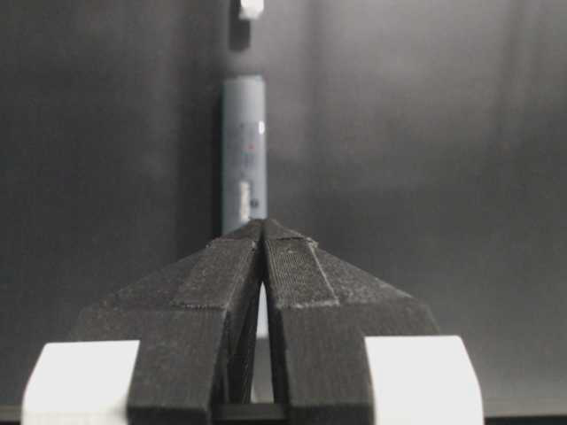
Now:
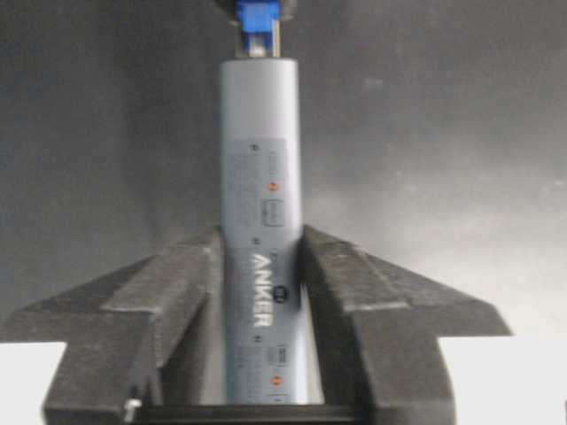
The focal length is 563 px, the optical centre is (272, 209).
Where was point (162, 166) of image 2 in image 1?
[181, 84]
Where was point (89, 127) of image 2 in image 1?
[132, 45]
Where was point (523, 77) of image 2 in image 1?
[446, 76]
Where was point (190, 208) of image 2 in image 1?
[196, 118]
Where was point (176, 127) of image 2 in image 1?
[198, 58]
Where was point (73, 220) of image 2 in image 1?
[100, 111]
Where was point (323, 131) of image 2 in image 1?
[304, 86]
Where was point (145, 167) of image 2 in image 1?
[168, 83]
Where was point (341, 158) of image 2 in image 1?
[314, 108]
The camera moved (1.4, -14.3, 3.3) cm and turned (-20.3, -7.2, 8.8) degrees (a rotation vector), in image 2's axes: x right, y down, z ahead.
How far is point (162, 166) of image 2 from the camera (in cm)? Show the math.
In image 1: (181, 84)
Lens distortion: small
With the camera's turn undone = (181, 84) rotated by (20.3, 7.2, -8.8) degrees = (207, -136)
Disparity in y = -136 - 166 = -302 px
Pixels from centre = -136 - 209 = -345 px
Depth = (focal length × move down - pixels from centre × move ahead) / disparity = (563 × (-14.3) - (-345) × 3.3) / (-302) = (-8050.9 - (-1138.5)) / (-302) = -6912.4 / (-302) = 22.9 cm
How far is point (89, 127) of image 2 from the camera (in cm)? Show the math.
In image 1: (132, 45)
Lens distortion: small
With the camera's turn undone = (132, 45) rotated by (20.3, 7.2, -8.8) degrees = (144, -174)
Disparity in y = -174 - 127 = -301 px
Pixels from centre = -174 - 209 = -383 px
Depth = (focal length × move down - pixels from centre × move ahead) / disparity = (563 × (-14.3) - (-383) × 3.3) / (-301) = (-8050.9 - (-1263.9)) / (-301) = -6787 / (-301) = 22.5 cm
